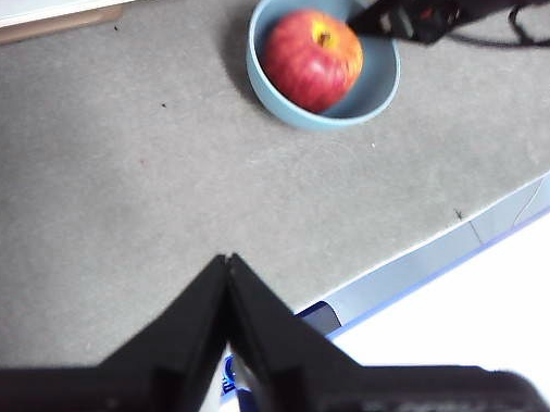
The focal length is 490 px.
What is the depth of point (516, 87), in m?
0.498
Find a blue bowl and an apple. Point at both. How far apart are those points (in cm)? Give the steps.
Blue bowl: at (372, 94), depth: about 39.1 cm
Apple: at (311, 60), depth: about 35.8 cm
Difference in the image plane: about 5.7 cm
Depth difference = 39.1 - 35.8 = 3.3 cm
Straight-line distance = sqrt(difference in the image plane^2 + depth difference^2) = sqrt(5.7^2 + 3.3^2) = 6.6 cm
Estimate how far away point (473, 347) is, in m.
0.403
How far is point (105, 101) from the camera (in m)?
0.366
